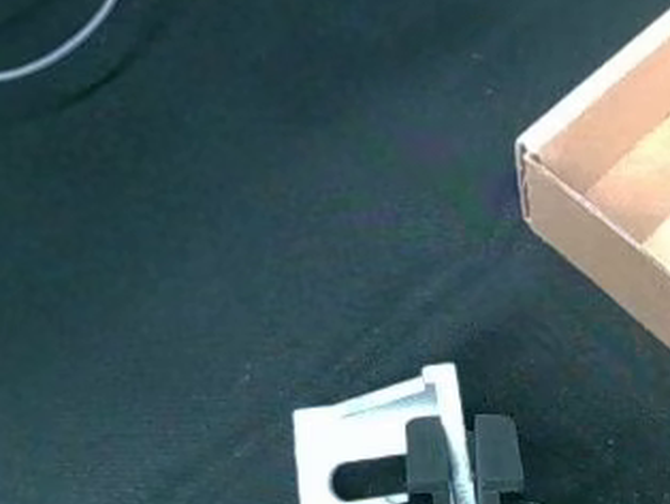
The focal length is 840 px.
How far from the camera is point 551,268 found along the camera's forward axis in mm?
225

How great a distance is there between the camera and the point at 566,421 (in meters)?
0.21

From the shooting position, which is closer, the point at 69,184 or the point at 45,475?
the point at 45,475

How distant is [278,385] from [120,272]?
0.202 feet

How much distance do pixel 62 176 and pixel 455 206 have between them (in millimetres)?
126

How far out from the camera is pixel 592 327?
21.6 cm

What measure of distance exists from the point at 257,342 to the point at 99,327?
0.155ft

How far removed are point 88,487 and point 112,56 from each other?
146 mm

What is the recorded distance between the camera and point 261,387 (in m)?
0.23

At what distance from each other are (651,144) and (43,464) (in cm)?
18.7

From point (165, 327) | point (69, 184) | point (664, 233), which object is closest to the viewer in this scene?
point (664, 233)

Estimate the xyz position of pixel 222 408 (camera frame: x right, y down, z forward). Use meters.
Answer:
(-0.029, 0.040, 0.228)

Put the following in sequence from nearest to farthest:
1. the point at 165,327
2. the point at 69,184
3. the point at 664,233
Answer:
the point at 664,233 → the point at 165,327 → the point at 69,184

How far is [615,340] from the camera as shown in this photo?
0.699 ft

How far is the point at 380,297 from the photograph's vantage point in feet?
0.76

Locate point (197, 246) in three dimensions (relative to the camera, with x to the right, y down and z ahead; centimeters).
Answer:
(-4.0, -0.2, 25.2)

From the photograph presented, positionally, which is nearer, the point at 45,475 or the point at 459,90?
the point at 45,475

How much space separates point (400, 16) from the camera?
0.28 metres

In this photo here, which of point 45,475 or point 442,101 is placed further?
point 442,101

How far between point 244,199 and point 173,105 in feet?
0.15

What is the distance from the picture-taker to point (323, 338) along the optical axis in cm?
23.1

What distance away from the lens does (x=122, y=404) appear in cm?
23.5

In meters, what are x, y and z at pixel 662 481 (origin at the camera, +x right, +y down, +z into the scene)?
(0.076, 0.053, 0.197)
